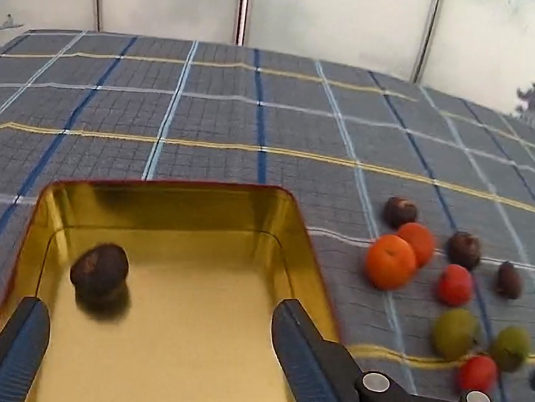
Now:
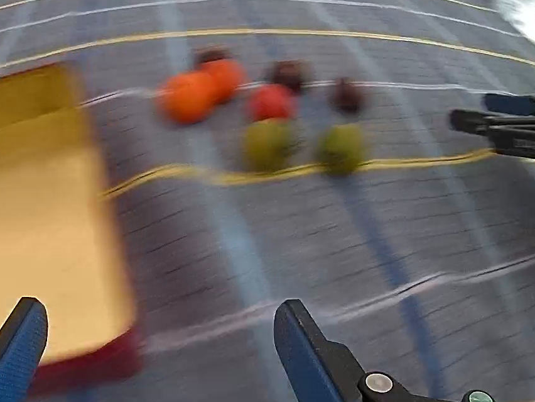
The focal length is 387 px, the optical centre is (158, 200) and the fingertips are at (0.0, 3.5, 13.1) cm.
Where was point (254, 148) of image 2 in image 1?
[450, 337]
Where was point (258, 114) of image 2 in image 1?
[452, 297]
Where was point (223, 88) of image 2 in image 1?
[422, 258]
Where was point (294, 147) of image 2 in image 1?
[477, 339]
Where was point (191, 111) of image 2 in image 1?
[399, 280]
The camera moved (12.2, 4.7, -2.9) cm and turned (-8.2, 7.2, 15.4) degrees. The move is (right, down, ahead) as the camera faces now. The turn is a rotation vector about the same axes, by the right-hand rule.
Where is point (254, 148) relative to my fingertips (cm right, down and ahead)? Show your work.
Same point in image 1: (450, 337)
Lens distortion: too large to triangulate
Depth ≈ 25.9 cm
Right of the camera ≈ 6.6 cm
Down from the camera ≈ -3.6 cm
Offset = (right, down, depth) − fingertips = (6.6, -3.6, 25.9) − (0.0, 3.5, 13.1) = (6.6, -7.1, 12.8) cm
Would the fingertips close on that exact spot? no
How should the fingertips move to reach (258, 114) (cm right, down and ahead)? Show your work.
Same point in image 1: (452, 297)
Lens distortion: too large to triangulate
Depth ≈ 29.0 cm
Right of the camera ≈ 7.8 cm
Down from the camera ≈ -6.7 cm
Offset = (right, down, depth) − fingertips = (7.8, -6.7, 29.0) − (0.0, 3.5, 13.1) = (7.8, -10.2, 15.9) cm
Would the fingertips close on that exact spot? no
